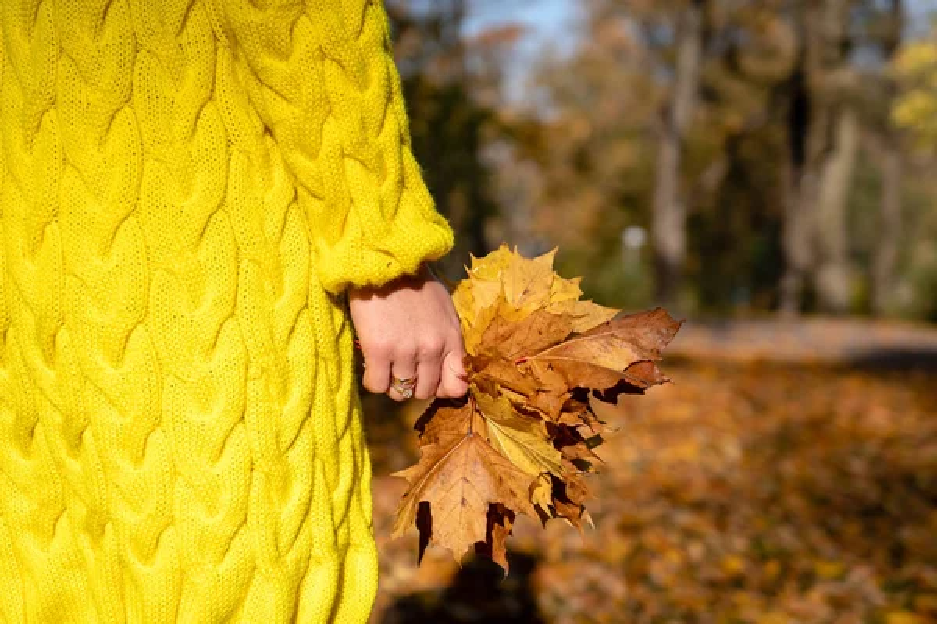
How much distance separates the camera from the brown dried leaf at (x=459, y=482)?
[A] 104.2 cm
[B] 195.3 cm
-> A
Report the depth value at the bouquet of autumn leaves at (x=525, y=404).
[A] 106.3 cm
[B] 70.5 cm
-> A
How far off is the sweater cuff at (x=384, y=247) from whoever took this picture?
[A] 46.0 cm
[B] 96.6 cm
[C] 21.9 cm
[D] 10.4 cm
-> B
How far does the camera sit from the point at (x=311, y=345)?
[A] 97.6 cm
[B] 896.0 cm
[C] 204.3 cm
[D] 427.8 cm
-> A
Estimate the camera's range to the point at (x=316, y=401).
[A] 98.3 cm
[B] 190.4 cm
-> A
What's the camera's distance to the point at (x=64, y=456)?
[A] 146.3 cm
[B] 96.0 cm
-> B
